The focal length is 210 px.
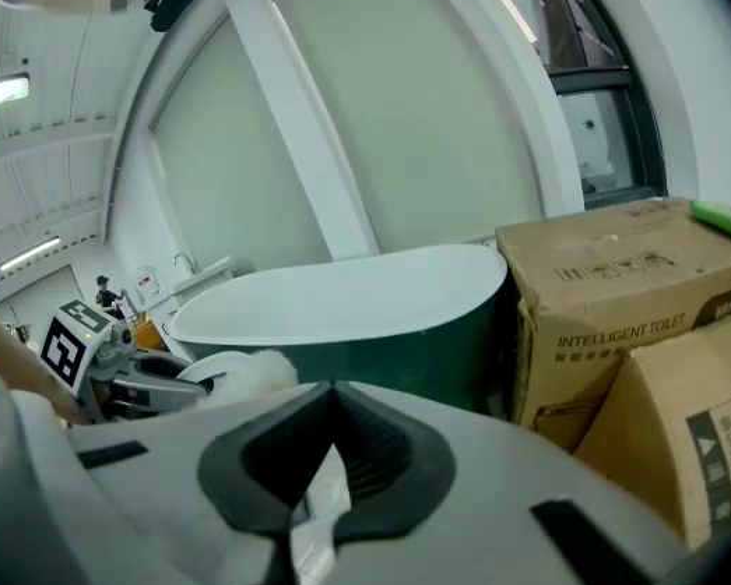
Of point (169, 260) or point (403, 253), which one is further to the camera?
point (169, 260)

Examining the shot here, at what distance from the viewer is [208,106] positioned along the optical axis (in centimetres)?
82.3

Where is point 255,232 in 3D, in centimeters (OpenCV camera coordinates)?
(-69.0, -37.2, 117.3)

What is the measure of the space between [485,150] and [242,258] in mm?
1530

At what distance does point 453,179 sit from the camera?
0.78 metres

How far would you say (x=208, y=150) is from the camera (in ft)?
3.21

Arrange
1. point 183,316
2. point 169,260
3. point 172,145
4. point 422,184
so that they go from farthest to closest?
1. point 169,260
2. point 172,145
3. point 422,184
4. point 183,316

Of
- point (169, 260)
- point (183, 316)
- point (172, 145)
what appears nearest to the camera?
point (183, 316)

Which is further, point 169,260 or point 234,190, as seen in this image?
point 169,260

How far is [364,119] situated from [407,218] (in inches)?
19.20

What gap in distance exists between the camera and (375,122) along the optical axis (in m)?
0.74

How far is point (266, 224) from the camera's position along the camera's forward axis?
111.8cm

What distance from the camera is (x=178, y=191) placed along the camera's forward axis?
123.1 centimetres

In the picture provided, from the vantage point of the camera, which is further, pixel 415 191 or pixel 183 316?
pixel 415 191

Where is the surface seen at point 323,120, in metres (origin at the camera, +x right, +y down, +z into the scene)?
(-0.166, -0.736, 0.720)

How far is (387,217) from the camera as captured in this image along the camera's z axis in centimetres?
94.6

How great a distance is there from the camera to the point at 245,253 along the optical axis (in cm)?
128.1

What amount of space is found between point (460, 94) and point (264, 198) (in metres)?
1.09

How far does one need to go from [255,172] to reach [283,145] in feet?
0.80

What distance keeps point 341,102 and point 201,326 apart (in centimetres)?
113.3

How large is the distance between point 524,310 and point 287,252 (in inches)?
45.78

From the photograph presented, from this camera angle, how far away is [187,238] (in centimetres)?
143.1

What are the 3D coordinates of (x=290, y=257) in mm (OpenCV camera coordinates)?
(-446, -204, 1179)
